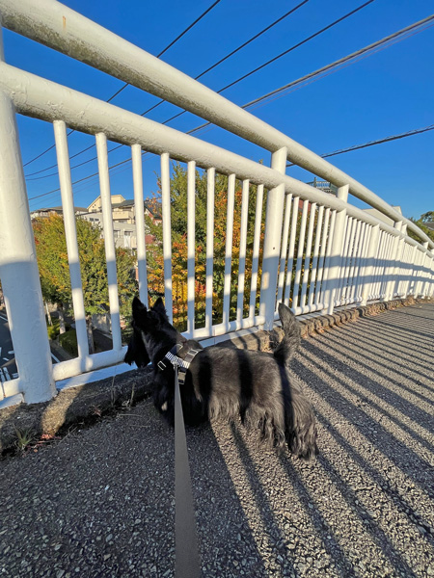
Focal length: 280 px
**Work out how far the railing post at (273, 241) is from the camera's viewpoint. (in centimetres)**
145.0 centimetres

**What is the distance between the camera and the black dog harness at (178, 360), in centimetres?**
83.1 centimetres

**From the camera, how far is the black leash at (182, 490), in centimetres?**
54.3 centimetres

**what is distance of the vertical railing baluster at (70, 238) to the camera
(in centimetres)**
88.6 centimetres

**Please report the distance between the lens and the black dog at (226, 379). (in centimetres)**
87.0 centimetres

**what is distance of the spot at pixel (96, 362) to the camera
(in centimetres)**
104.1 centimetres

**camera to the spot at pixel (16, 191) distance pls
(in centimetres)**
73.8 centimetres

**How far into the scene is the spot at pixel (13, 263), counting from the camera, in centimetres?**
76.0 centimetres

